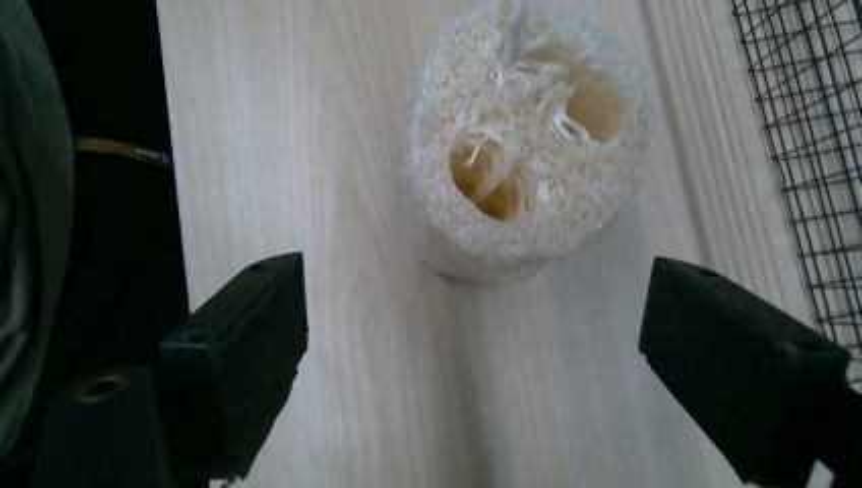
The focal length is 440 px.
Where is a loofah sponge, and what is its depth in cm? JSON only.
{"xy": [527, 135], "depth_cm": 10.2}
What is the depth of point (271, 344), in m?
0.081
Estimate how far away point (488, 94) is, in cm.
10.1
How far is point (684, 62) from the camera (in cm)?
18.8
